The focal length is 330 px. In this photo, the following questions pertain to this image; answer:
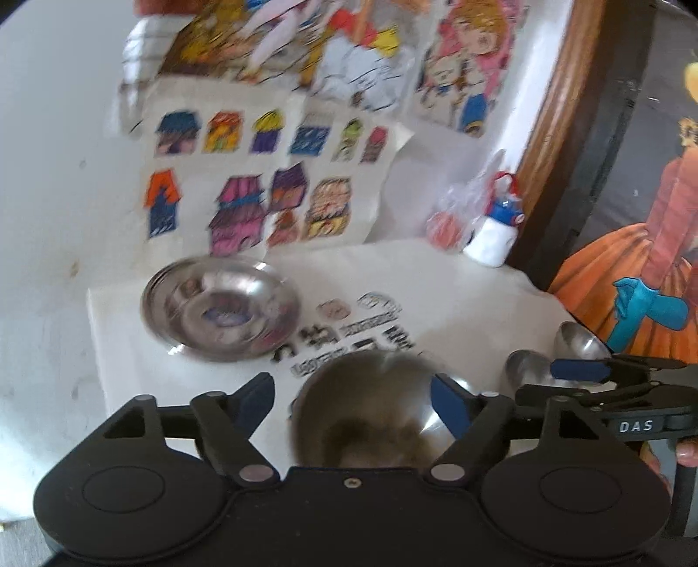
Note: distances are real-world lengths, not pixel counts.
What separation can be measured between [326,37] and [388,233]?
377 mm

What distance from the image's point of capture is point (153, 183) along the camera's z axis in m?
0.28

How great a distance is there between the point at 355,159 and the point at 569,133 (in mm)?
522

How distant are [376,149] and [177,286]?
33.8 centimetres

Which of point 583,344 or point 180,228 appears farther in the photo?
point 583,344

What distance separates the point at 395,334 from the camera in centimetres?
39.9

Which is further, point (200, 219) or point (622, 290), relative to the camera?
point (622, 290)

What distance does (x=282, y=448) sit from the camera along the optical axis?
9.49 inches

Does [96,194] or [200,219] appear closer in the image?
[96,194]

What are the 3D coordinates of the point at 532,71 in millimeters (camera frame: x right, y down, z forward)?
(408, -523, 517)

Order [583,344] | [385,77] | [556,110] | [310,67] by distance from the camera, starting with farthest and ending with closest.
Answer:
[556,110] > [583,344] > [385,77] > [310,67]

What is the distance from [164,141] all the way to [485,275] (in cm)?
58.2

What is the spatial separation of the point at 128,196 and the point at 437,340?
408 millimetres

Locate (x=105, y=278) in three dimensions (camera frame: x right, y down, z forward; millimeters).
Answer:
(-291, -28, 300)

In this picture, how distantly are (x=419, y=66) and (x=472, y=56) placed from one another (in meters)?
0.14

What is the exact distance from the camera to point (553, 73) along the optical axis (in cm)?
47.9

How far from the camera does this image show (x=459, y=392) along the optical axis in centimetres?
11.2

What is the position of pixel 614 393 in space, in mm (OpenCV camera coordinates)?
(163, 58, 149)

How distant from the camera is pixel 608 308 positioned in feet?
2.33

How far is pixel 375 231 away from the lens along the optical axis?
22.58 inches

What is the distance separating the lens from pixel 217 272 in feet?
1.16

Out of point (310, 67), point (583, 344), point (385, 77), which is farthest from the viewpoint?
point (583, 344)

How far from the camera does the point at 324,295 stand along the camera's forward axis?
0.42m
